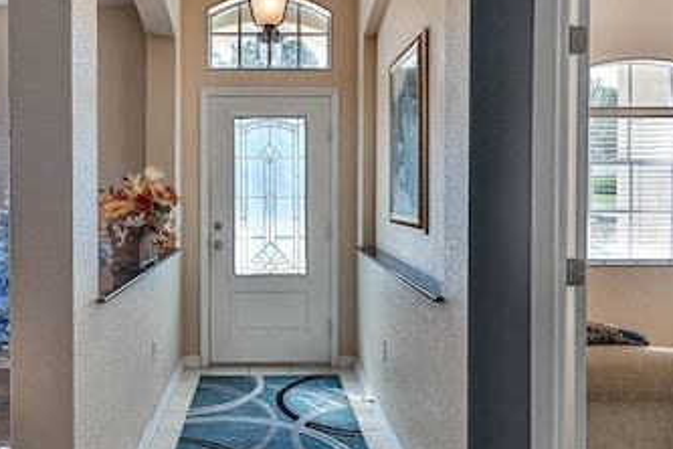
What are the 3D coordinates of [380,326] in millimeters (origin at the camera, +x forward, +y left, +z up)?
(4234, -264, -637)

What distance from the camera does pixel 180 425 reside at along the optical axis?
3.99 metres

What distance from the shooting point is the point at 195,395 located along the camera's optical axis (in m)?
4.57

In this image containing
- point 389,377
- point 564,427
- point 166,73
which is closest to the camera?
point 564,427

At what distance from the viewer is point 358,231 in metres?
5.22

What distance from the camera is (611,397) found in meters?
3.19

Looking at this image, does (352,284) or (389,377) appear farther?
(352,284)

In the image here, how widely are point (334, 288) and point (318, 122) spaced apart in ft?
4.40

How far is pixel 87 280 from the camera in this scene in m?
2.43

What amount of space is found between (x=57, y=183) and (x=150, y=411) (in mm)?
2056

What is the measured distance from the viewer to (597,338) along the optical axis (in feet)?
10.8

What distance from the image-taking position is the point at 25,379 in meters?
2.19

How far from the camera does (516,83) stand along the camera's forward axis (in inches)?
90.0

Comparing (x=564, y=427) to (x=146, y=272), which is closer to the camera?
(x=564, y=427)

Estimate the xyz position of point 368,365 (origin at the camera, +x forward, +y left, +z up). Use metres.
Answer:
(4.75, -0.21, -0.99)

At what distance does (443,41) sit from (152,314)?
7.43ft

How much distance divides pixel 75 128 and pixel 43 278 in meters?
0.53

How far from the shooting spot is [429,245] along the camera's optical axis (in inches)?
135

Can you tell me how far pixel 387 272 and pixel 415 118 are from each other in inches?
35.0

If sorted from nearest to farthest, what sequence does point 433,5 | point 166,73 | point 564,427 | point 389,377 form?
point 564,427, point 433,5, point 389,377, point 166,73

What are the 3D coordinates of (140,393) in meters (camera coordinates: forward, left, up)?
(3.50, 1.06, -0.91)

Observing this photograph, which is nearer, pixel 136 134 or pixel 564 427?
pixel 564 427

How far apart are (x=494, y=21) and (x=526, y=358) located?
1149 millimetres
